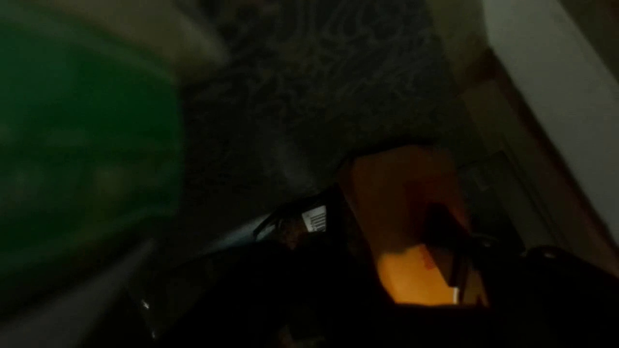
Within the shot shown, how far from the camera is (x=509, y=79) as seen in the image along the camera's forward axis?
0.12 m

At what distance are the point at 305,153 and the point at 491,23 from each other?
0.249 feet

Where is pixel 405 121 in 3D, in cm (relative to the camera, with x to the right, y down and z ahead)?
(4.0, -2.3, 15.1)

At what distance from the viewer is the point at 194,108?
7.7cm

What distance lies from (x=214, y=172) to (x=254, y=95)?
0.140ft

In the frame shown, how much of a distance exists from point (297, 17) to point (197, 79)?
0.02 m

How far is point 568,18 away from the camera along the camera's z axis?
105 mm

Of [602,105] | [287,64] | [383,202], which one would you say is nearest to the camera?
[287,64]

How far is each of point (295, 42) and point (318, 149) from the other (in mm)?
68

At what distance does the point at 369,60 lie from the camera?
0.09 m

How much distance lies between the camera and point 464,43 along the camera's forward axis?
10.8 centimetres

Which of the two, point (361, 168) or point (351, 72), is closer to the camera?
point (351, 72)

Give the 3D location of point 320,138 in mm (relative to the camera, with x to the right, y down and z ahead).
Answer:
(3, -13, 128)

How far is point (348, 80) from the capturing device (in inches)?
3.80

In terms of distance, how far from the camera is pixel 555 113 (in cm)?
10.8

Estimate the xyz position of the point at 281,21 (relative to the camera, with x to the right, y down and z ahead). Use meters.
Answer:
(-0.005, -0.027, 0.062)

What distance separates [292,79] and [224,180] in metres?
0.06

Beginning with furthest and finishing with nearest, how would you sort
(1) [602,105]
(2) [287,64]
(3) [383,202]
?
(3) [383,202] > (1) [602,105] > (2) [287,64]

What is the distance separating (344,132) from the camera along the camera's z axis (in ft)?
0.43

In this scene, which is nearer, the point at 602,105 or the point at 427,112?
the point at 602,105

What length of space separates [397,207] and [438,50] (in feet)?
0.22

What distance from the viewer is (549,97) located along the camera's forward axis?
0.11m
